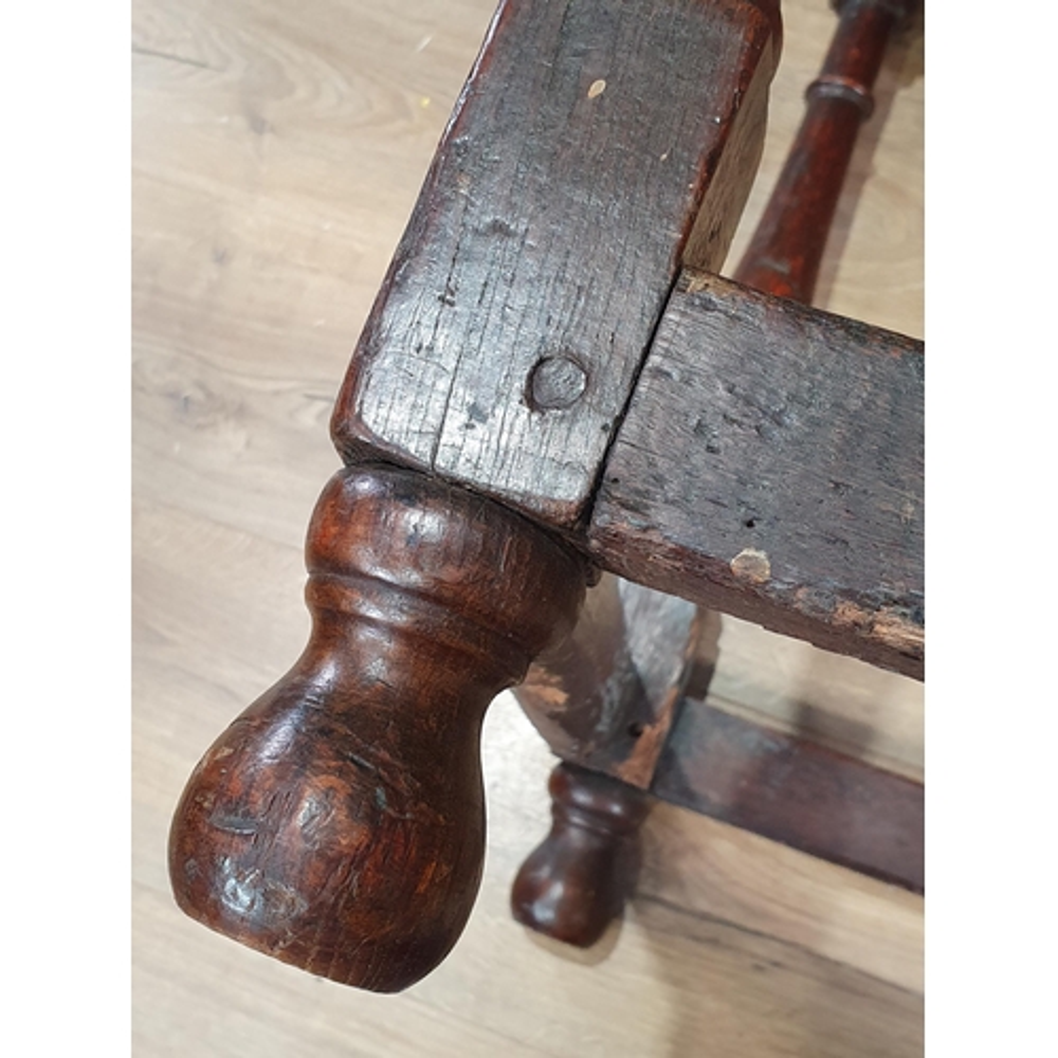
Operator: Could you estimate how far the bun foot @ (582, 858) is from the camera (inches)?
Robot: 31.3 inches
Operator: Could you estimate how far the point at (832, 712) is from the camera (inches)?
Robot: 32.7 inches
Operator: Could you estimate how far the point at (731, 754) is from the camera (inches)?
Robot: 31.3 inches
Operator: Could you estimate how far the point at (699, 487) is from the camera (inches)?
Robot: 16.2 inches
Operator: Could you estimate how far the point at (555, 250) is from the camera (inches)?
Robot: 16.6 inches
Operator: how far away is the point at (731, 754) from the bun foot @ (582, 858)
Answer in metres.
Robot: 0.085 metres
